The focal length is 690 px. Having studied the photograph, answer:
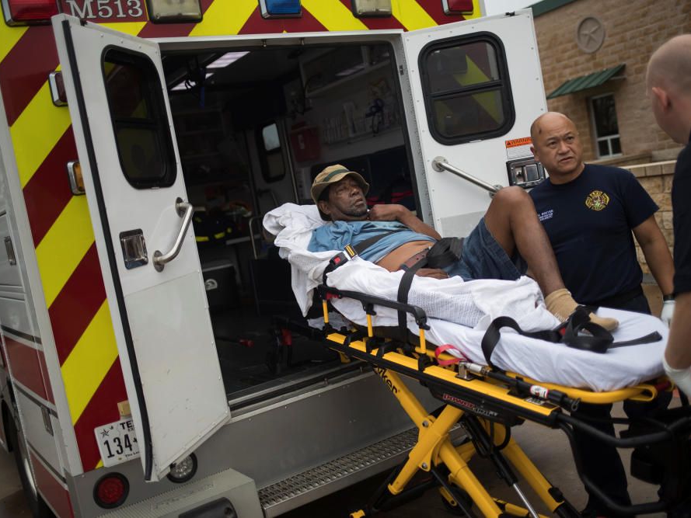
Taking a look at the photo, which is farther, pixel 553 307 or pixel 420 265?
pixel 420 265

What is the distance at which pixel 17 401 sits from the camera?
3778 mm

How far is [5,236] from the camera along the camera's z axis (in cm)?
310

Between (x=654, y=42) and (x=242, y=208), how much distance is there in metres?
6.79

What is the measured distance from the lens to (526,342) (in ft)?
7.82

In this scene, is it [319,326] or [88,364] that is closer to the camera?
[88,364]

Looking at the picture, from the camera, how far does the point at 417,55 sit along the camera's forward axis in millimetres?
3851

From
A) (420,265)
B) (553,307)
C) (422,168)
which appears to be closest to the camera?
(553,307)

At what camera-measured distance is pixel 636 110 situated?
35.1 ft

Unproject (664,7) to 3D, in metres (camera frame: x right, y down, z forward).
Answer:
(4.66, -3.67, 10.03)

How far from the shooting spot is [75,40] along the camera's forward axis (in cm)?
251

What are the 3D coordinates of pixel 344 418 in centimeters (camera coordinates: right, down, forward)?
(0, 81, 354)

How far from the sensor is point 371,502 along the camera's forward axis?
3276 mm

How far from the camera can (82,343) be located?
2907mm

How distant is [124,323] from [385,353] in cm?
111

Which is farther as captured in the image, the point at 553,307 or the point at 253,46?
the point at 253,46

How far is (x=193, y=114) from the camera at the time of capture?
317 inches

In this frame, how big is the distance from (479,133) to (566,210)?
3.52 feet

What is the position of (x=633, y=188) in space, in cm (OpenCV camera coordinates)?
(127, -31, 304)

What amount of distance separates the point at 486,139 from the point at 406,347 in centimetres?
155

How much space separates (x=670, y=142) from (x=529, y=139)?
24.3 feet

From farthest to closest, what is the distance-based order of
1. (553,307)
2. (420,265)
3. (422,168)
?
(422,168) > (420,265) > (553,307)

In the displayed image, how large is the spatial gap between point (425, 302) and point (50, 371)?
1.57 m
